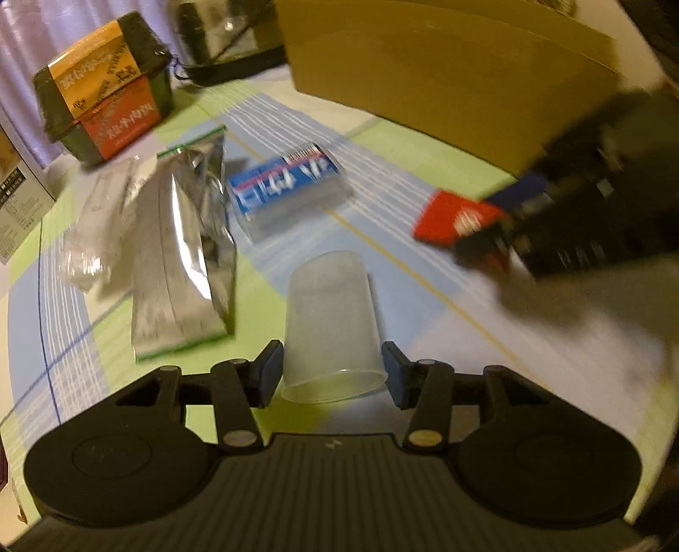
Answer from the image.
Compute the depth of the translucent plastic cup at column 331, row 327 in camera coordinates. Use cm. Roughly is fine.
14
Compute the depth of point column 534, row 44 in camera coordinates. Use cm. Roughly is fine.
13
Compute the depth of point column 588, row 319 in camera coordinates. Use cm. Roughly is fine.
16
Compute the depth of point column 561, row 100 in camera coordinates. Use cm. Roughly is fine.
15
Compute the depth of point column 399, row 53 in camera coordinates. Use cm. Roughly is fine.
22
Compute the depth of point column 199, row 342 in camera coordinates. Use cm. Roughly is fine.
18
